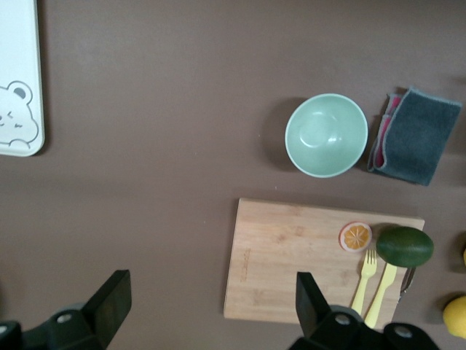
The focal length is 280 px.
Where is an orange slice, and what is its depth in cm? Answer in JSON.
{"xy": [354, 237], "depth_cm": 48.6}
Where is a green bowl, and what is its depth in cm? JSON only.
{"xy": [325, 134], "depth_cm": 44.0}
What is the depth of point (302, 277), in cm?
13.9
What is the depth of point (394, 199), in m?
0.490
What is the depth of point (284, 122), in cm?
44.9
